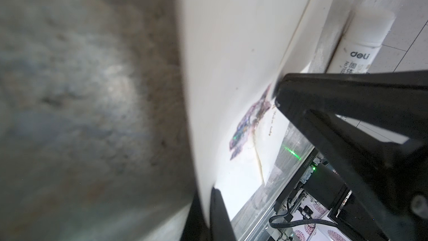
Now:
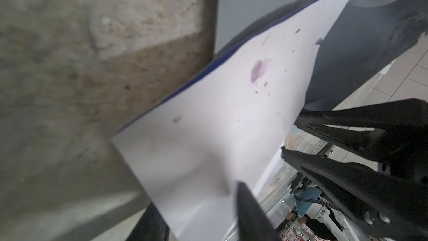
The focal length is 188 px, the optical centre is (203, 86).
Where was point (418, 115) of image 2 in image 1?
moved
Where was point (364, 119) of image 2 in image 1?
moved
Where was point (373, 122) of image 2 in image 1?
moved
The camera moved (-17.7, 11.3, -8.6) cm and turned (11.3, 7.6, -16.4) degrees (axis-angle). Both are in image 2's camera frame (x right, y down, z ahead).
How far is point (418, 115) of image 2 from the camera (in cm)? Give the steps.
Match in image 1: it moved, so can't triangulate
Estimated depth ≈ 11.6 cm
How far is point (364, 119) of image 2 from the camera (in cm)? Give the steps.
Match in image 1: it moved, so can't triangulate
Estimated depth ≈ 12.9 cm
